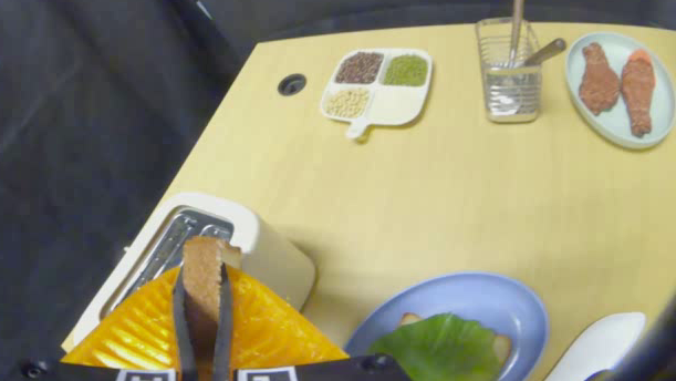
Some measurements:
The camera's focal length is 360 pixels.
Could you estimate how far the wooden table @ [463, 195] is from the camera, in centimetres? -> 40.9 centimetres
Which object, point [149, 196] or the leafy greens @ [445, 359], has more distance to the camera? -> point [149, 196]
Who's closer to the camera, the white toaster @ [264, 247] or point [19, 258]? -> the white toaster @ [264, 247]
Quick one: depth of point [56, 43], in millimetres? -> 490 millimetres
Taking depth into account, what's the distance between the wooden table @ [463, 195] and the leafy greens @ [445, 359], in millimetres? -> 207 millimetres
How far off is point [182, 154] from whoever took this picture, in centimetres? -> 81.0 centimetres
